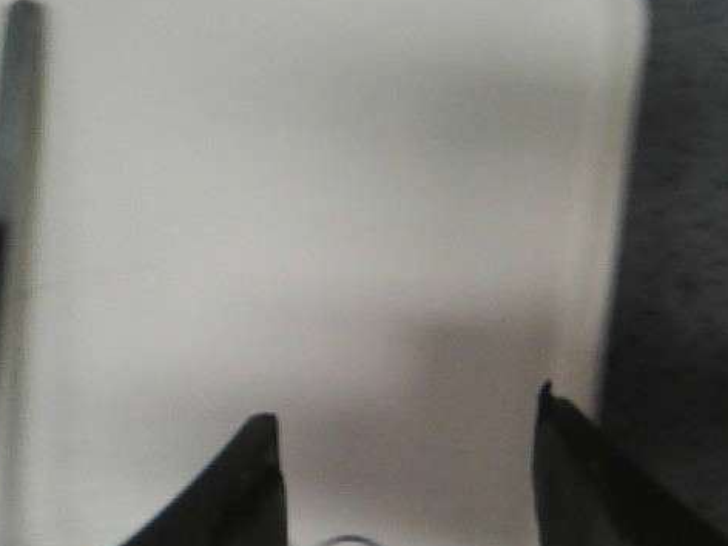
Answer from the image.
(1) the depth at the surface at [298, 438]? (Unit: millimeters)
Solution: Around 187 mm
(2) what is distance of the surface at [647, 246] to the camera
(Unit: millimeters)
Solution: Around 192 mm
(3) I want to know how far the surface at [392, 14] is from the camera. (Unit: millimeters)
Solution: Around 195 mm
(4) How far back from the lens is the surface at [532, 545]? (Unit: millimeters)
Solution: Around 184 mm
(5) What distance separates the surface at [141, 443] from the camera? (Unit: millimeters)
Solution: Around 187 mm
(6) Judging from the image, how far is the surface at [298, 438] from the surface at [611, 246]? (Unit: millimeters)
Solution: Around 89 mm
(7) how far between the surface at [647, 246] and the surface at [141, 443]
(Unit: millimeters)
Solution: Around 134 mm
(8) how far away is the surface at [711, 508] from the surface at [532, 545]
(Unit: millimeters)
Solution: Around 46 mm
